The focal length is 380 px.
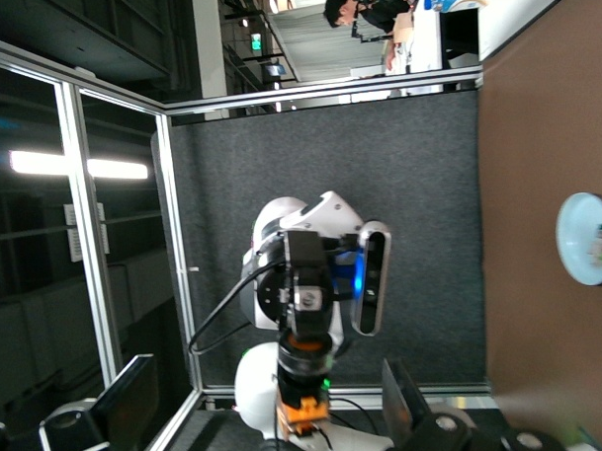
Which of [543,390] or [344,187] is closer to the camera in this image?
[543,390]

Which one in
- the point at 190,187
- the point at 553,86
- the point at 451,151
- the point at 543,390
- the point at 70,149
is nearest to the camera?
the point at 553,86

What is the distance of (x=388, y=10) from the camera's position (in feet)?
8.772

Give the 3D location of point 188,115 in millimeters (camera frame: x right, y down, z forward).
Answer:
(-474, -462, 1605)

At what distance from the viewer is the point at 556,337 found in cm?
93.2

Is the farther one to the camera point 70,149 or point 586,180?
point 70,149

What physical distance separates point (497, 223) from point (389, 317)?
0.548 metres

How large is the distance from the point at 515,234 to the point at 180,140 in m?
1.304

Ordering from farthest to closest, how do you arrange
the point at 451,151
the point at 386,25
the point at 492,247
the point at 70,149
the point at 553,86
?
1. the point at 386,25
2. the point at 451,151
3. the point at 492,247
4. the point at 70,149
5. the point at 553,86

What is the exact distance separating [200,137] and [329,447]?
49.95 inches

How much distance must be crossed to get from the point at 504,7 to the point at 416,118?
435 mm

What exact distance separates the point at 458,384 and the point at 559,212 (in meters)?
0.869

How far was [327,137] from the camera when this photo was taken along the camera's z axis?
1.503 m

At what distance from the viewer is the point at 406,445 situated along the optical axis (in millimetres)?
92

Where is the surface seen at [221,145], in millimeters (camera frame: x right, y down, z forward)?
(-328, -332, 1588)

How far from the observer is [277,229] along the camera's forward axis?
499mm

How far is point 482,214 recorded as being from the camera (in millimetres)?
1398

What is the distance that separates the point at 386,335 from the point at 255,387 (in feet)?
3.190

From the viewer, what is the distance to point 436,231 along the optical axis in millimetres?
1459

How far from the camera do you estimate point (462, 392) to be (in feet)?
4.665

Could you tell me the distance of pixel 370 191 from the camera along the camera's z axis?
58.85 inches

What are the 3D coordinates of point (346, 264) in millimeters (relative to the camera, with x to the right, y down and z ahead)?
(52, 46, 443)

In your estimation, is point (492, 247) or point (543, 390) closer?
point (543, 390)
